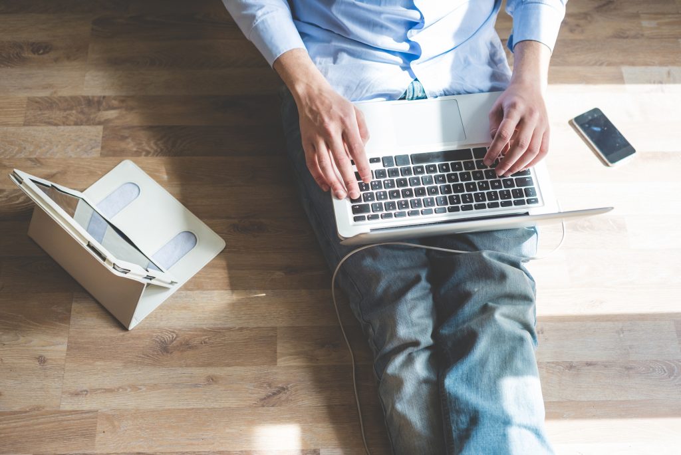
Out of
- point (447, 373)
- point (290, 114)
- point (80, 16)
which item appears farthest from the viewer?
point (80, 16)

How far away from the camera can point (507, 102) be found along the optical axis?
1.03 metres

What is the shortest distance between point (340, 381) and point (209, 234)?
454mm

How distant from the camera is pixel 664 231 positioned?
4.41 ft

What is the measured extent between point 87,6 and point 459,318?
50.1 inches

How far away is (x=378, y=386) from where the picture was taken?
1.17 m

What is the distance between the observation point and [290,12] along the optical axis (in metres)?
1.08

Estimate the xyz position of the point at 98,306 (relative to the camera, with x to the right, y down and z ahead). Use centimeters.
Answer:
(-55, 18, 122)

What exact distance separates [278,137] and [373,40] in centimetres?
39

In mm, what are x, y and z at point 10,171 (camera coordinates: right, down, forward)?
(-799, -136, 1312)

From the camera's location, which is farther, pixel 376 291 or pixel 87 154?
pixel 87 154

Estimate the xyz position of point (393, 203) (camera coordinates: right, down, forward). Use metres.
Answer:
(0.10, -0.05, 1.02)

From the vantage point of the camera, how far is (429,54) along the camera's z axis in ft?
3.70

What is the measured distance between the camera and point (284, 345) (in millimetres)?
1217

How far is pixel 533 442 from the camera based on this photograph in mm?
975

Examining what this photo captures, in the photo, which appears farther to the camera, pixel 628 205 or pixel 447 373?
pixel 628 205

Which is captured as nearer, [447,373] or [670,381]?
[447,373]

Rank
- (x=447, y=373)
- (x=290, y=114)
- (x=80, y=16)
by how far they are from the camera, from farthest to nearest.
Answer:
(x=80, y=16) → (x=290, y=114) → (x=447, y=373)

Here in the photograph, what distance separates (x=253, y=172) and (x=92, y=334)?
522mm

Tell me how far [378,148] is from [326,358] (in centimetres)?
49

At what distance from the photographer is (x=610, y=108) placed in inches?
56.5

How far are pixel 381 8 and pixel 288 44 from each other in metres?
0.20

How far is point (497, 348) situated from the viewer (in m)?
1.02
